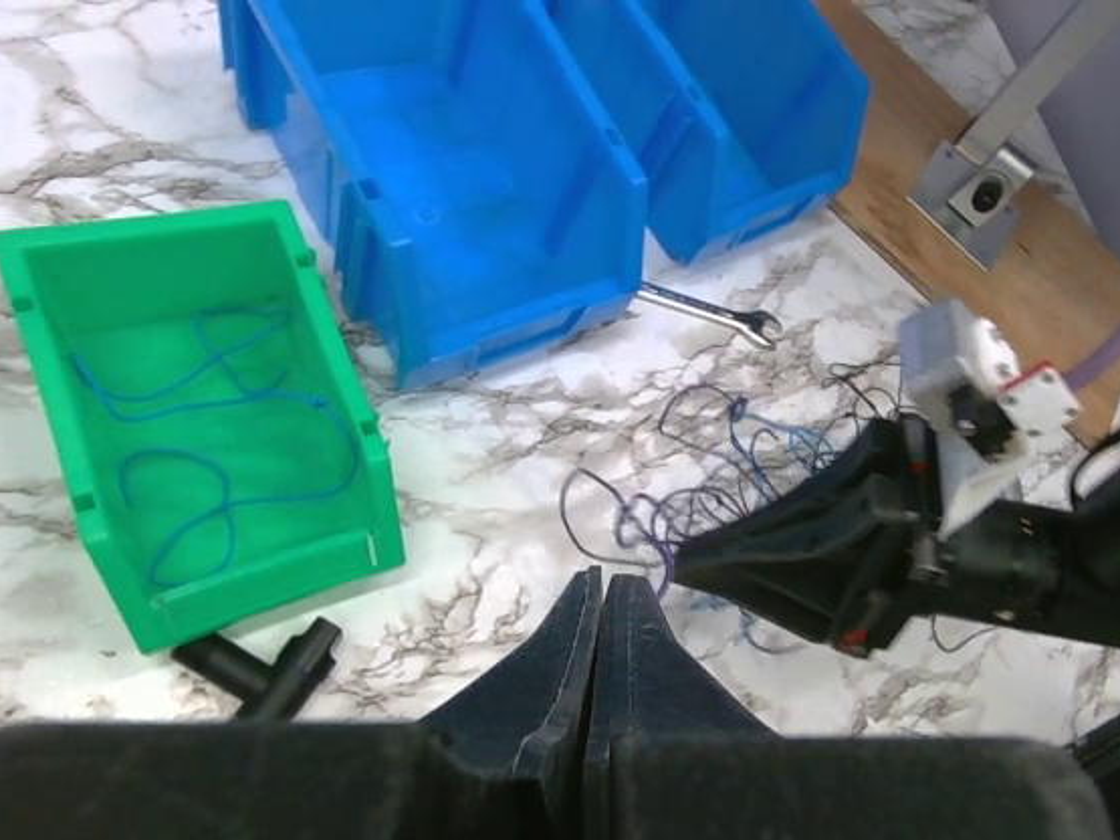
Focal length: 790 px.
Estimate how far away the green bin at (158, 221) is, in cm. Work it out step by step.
True size ≈ 18.3 cm
Edge pixels: (143, 219), (273, 607)
Size in pixels = √((273 - 143)² + (607 - 219)²) = 409 px
Distance from the camera = focal length · true size / size in pixels = 790 · 18.3 / 409 = 35.3 cm
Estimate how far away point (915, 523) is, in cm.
30.2
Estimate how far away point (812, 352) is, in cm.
59.0
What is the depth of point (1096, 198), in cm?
81.0
